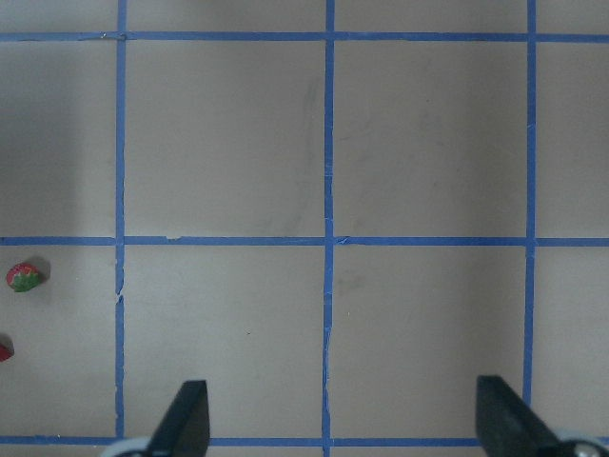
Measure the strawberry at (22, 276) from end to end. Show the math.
Physical size ~ 3.3 cm
Endpoints: (16, 264), (29, 290)
Size in the image = sqrt((29 - 16)**2 + (290 - 264)**2) = 29 px
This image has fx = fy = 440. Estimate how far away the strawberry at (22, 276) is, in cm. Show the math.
Distance from the camera = focal length * physical size / size in the image = 440 * 3.3 / 29 = 50.1 cm
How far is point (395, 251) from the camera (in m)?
0.517
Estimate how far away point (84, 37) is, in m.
0.508
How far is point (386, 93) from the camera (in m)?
0.512
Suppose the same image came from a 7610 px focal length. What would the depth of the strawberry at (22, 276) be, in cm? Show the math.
Distance from the camera = focal length * physical size / size in the image = 7610 * 3.3 / 29 = 866.0 cm
